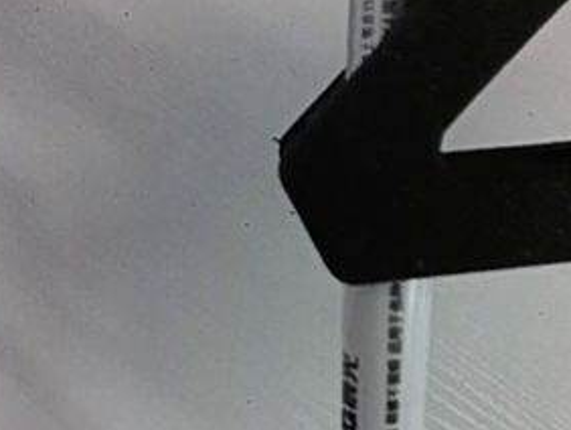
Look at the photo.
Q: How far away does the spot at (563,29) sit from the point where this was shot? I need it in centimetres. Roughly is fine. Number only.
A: 32
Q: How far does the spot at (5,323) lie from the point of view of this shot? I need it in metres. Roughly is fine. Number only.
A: 0.18
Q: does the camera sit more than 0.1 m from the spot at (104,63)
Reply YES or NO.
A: YES
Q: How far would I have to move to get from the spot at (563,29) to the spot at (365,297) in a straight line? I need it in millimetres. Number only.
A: 300
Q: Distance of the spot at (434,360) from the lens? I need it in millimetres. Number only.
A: 216
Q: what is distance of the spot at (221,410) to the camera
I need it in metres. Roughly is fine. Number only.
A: 0.19
